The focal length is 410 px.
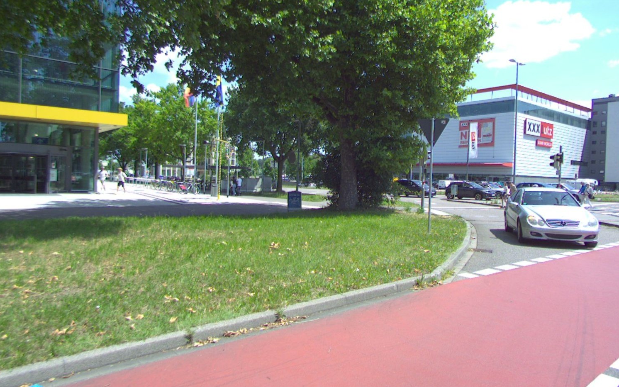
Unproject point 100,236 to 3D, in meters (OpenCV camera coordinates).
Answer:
(-4.03, 0.80, 7.93)

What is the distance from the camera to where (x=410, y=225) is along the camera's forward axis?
12005mm

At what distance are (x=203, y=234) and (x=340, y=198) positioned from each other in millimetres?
9266

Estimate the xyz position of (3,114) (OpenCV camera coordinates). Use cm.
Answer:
(-1865, -463, 2475)

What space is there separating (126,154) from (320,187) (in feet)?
218

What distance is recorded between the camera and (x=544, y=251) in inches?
358

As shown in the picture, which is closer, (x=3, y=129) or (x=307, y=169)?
(x=307, y=169)

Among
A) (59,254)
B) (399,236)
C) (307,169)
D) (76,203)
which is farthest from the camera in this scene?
(76,203)

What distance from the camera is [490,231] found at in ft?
41.9

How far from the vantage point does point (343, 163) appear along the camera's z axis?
54.9 ft

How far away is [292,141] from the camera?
1486 inches

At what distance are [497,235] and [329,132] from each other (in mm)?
9226

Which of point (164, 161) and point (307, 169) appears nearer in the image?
point (307, 169)

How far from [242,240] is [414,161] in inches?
400

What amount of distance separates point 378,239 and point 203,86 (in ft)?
25.0

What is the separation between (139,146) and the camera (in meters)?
64.4

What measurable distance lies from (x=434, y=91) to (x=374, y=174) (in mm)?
4043

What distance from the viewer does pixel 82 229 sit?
8.83 meters

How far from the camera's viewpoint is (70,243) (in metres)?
7.06

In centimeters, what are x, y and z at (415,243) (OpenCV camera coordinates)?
(219, 100, 858)

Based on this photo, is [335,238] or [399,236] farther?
[399,236]

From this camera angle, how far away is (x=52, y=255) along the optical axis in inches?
244

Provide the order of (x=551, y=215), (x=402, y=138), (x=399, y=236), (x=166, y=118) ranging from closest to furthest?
(x=399, y=236), (x=551, y=215), (x=402, y=138), (x=166, y=118)
